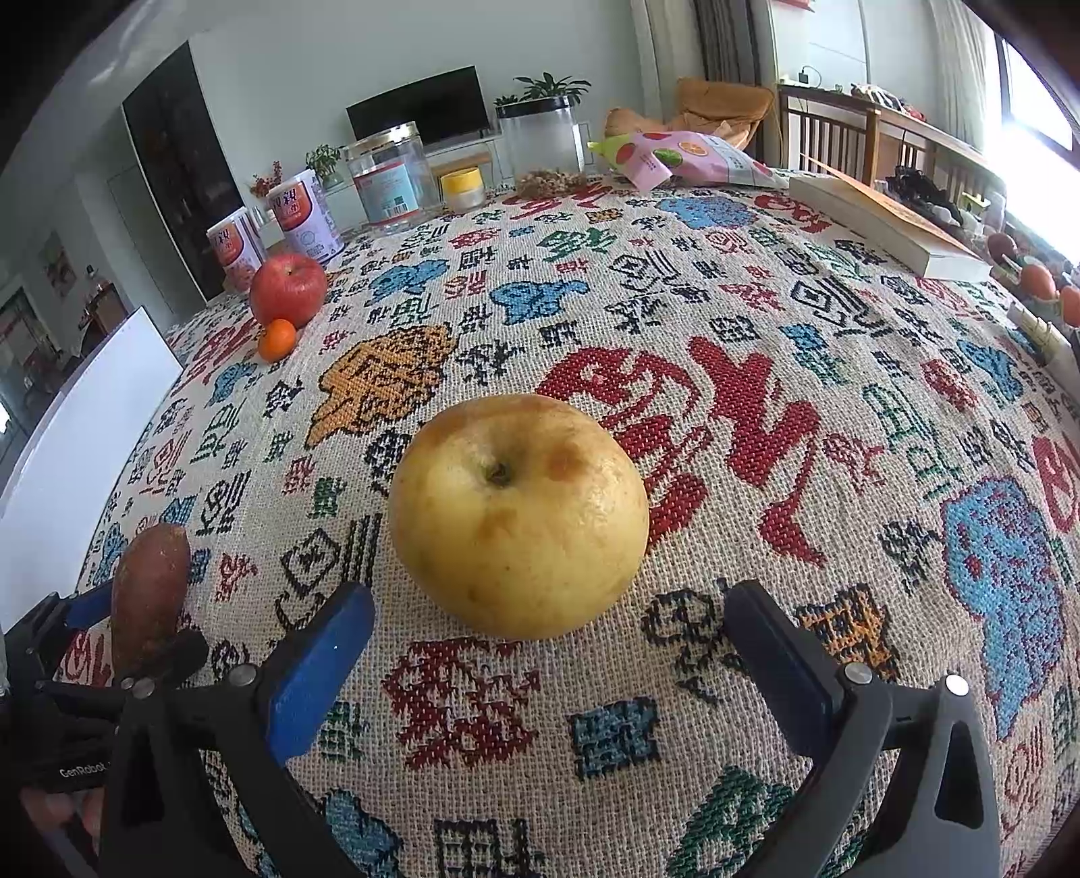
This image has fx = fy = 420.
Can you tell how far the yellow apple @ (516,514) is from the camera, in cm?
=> Somewhere near 8.6 centimetres.
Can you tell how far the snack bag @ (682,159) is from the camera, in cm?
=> Somewhere near 32.3 centimetres.
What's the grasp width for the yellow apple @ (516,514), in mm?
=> Roughly 64 millimetres.
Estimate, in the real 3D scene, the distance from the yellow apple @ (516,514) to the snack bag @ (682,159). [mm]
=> Close to 425 millimetres.
